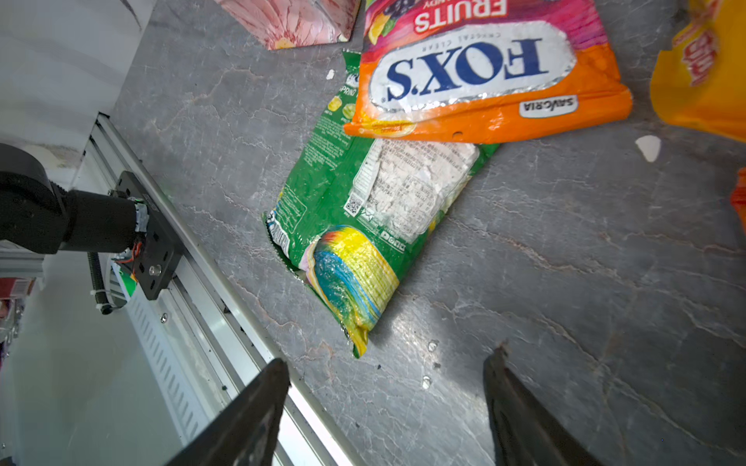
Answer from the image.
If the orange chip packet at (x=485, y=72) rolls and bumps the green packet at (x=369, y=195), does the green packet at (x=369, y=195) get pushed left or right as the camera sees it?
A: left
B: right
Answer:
A: left
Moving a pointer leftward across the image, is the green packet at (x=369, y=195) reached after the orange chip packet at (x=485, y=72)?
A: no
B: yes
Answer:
B: yes
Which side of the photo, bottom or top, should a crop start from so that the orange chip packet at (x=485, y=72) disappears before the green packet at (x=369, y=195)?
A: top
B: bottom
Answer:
A: top
